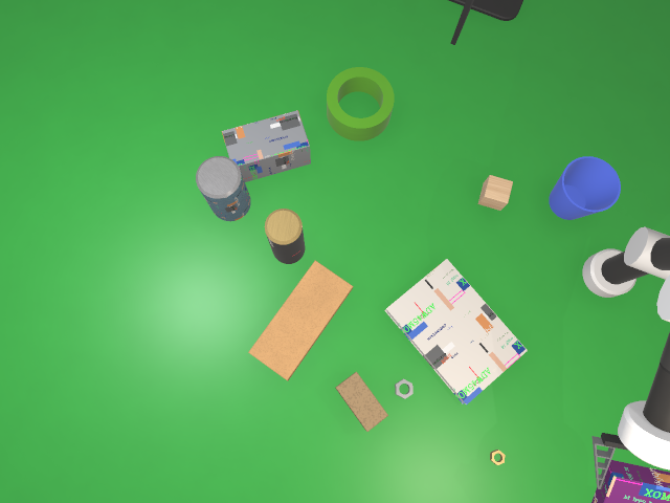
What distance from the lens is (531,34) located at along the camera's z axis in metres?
1.016

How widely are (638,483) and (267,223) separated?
21.15 inches

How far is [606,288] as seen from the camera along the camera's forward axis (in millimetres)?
870

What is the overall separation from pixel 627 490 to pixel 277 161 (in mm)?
643

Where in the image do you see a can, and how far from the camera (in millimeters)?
(285, 235), 777 millimeters

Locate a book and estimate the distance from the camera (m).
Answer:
(455,331), 0.861 m

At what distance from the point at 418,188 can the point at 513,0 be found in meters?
0.406

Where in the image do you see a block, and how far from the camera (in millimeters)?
(495, 193), 899 millimeters

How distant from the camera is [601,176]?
34.95 inches

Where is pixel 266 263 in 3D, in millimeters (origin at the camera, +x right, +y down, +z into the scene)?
(-111, 20, 904)

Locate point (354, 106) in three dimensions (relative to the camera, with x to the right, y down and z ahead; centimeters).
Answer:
(3.4, -25.3, 97.4)

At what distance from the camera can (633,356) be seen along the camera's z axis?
881 mm

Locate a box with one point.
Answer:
(268, 146)

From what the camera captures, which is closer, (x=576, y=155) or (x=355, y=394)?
(x=355, y=394)

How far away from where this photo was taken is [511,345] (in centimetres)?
85.8

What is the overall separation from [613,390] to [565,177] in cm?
34.5

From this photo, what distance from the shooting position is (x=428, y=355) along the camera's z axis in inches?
33.53

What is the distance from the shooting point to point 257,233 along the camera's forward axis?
916 mm

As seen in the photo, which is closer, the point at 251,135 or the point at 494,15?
the point at 251,135

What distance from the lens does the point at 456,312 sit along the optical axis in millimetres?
868
